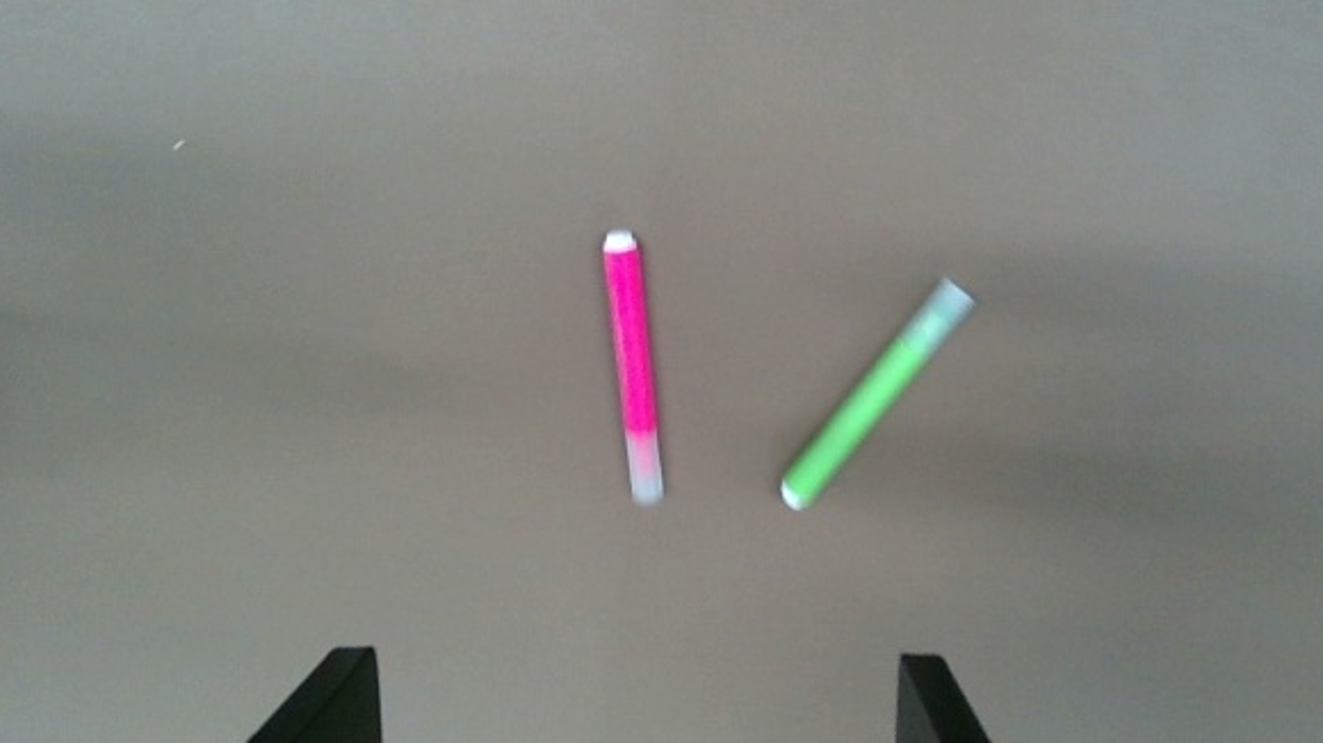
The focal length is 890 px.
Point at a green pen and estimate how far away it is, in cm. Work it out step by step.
Position in the image: (945, 306)
Endpoints: (785, 503), (960, 290)
Apparent size = √((960 - 785)² + (503 - 290)²) = 276 px
Actual size ≈ 13.3 cm
Depth = focal length · actual size / apparent size = 890 · 13.3 / 276 = 42.9 cm
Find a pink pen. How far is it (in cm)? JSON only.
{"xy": [621, 249], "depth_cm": 40.3}
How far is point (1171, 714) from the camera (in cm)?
47.5
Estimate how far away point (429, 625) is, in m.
0.483
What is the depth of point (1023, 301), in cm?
41.0
